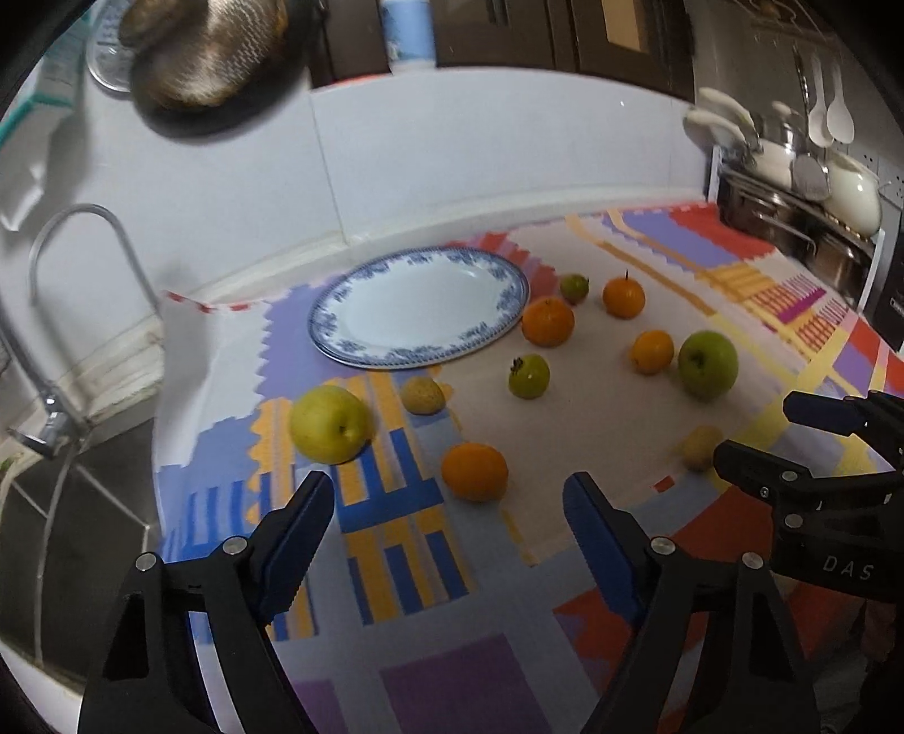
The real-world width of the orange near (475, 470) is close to 3.4 cm.
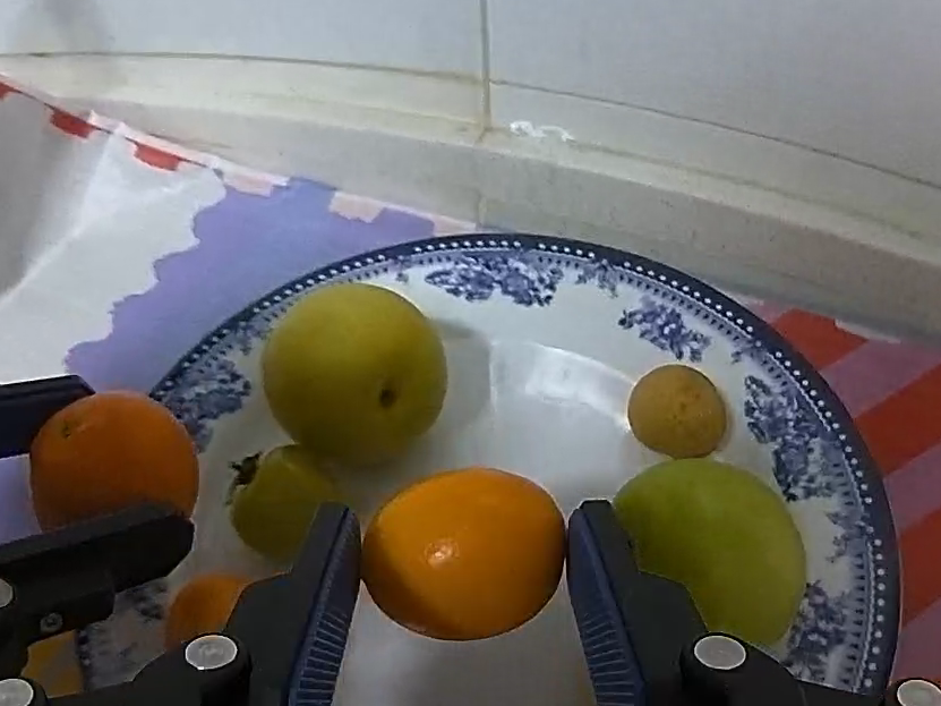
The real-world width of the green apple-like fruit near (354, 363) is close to 4.6 cm.
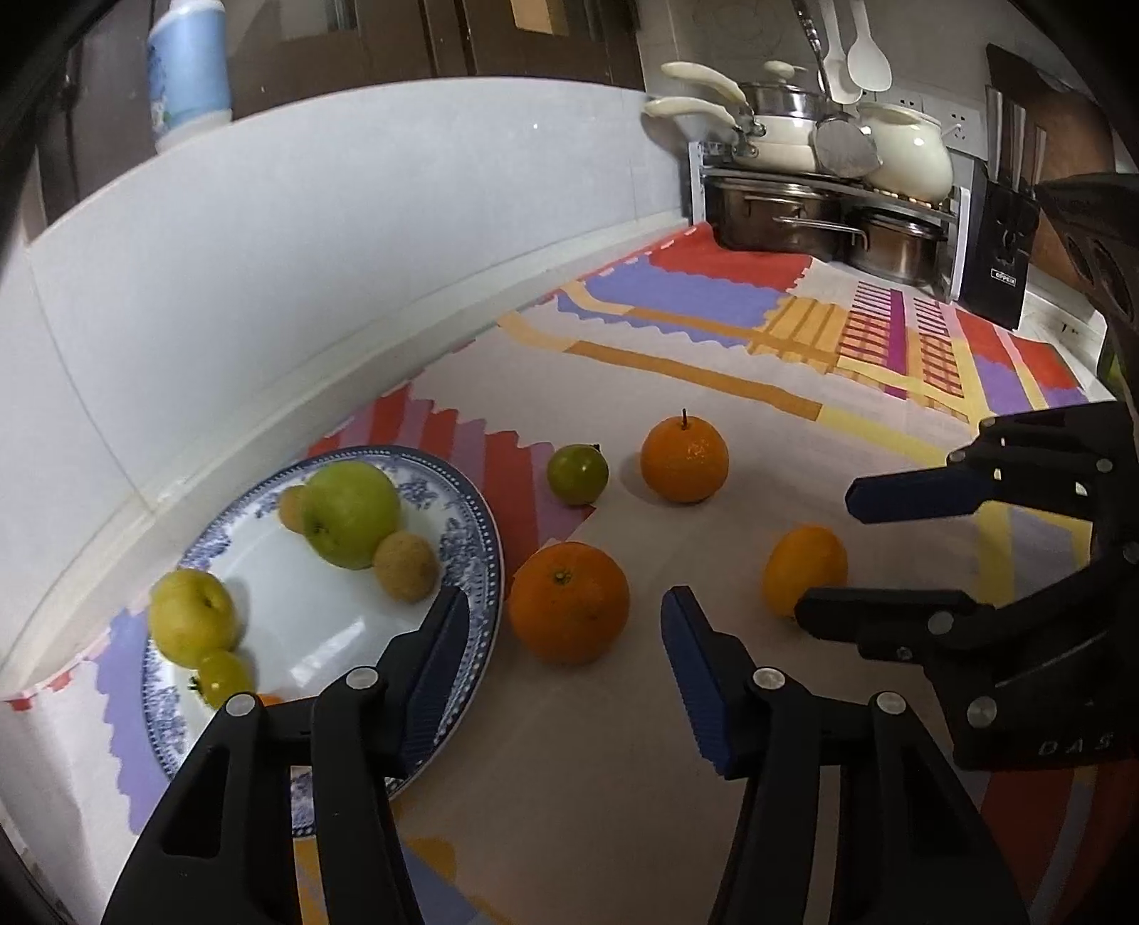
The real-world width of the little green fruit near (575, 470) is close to 2.7 cm.
